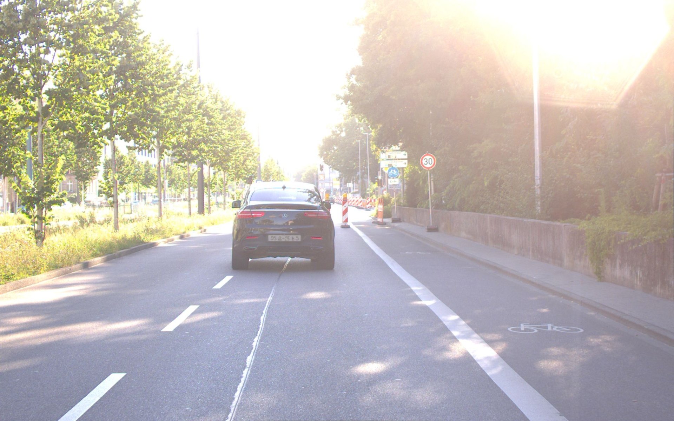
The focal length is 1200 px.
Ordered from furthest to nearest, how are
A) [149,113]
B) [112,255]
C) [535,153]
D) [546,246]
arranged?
[149,113] > [535,153] > [112,255] > [546,246]

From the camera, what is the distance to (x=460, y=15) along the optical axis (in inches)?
1402

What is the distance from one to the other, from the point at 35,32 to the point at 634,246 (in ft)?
47.7

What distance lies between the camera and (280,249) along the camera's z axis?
2211cm

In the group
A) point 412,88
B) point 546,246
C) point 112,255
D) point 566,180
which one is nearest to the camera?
point 546,246

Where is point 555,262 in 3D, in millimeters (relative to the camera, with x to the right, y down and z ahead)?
(4272, 1090, 23278)

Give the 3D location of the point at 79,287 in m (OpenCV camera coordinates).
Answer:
(-4.05, 1.29, 19.10)

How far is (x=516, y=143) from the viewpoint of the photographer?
34454mm

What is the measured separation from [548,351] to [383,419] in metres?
3.81

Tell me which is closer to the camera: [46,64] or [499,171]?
[46,64]

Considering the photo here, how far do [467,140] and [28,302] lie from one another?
26231mm

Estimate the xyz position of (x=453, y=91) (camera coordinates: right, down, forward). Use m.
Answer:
(4.31, -4.16, 43.63)

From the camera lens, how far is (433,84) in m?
49.2

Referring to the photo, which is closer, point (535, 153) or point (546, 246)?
point (546, 246)

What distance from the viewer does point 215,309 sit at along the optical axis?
15.4 m

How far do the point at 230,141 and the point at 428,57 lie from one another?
2474 cm

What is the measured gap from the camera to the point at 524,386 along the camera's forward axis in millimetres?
9384

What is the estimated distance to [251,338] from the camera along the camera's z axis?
12.5 metres

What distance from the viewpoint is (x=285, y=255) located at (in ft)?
74.4

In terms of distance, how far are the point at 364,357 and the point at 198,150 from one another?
46.3m

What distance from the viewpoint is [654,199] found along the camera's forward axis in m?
21.5

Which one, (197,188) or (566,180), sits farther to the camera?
(197,188)

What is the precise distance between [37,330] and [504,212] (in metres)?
20.6
